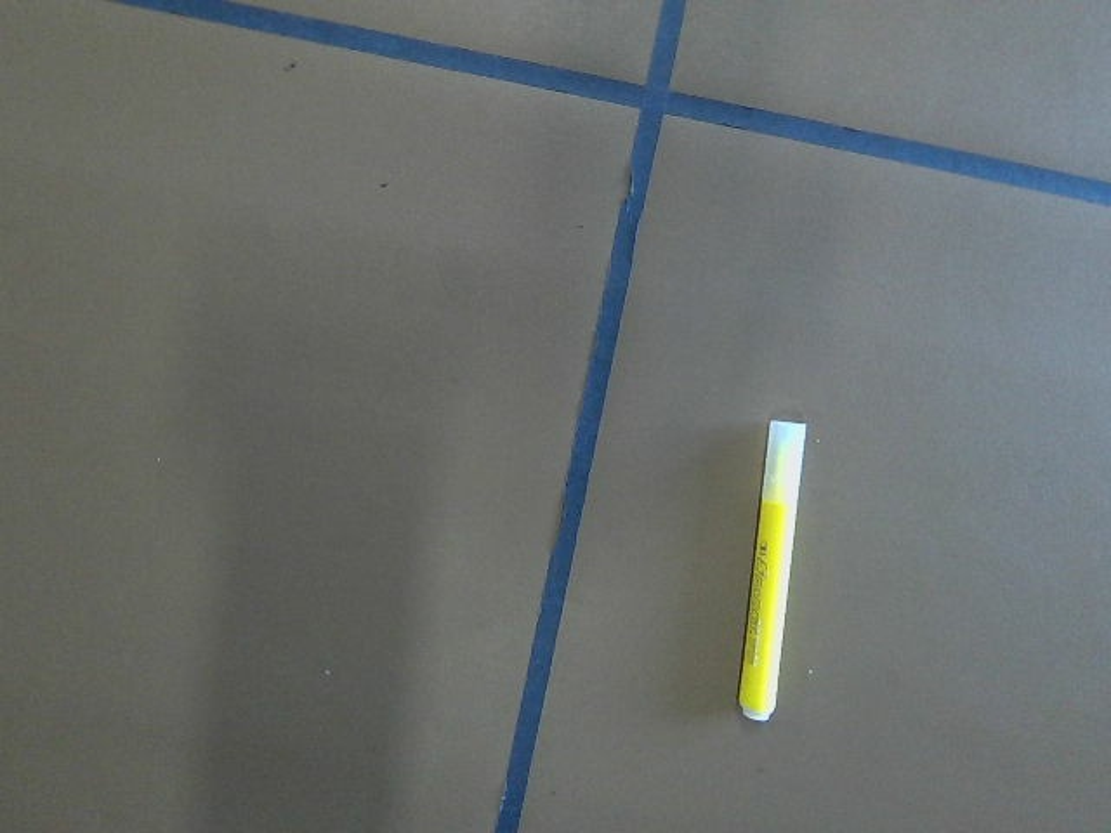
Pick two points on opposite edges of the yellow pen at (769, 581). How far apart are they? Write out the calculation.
Physical size ≈ 13.3 cm
Edges: (754, 718), (787, 422)
Size in the image = √((787 - 754)² + (718 - 422)²) = 298 px
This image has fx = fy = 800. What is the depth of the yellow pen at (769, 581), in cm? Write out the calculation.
Depth = focal length × physical size / size in the image = 800 × 13.3 / 298 = 35.7 cm
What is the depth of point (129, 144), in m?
0.350
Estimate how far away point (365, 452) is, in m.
0.357
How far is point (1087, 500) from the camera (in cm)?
36.3
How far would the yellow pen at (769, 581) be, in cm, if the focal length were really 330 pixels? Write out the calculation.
Depth = focal length × physical size / size in the image = 330 × 13.3 / 298 = 14.7 cm
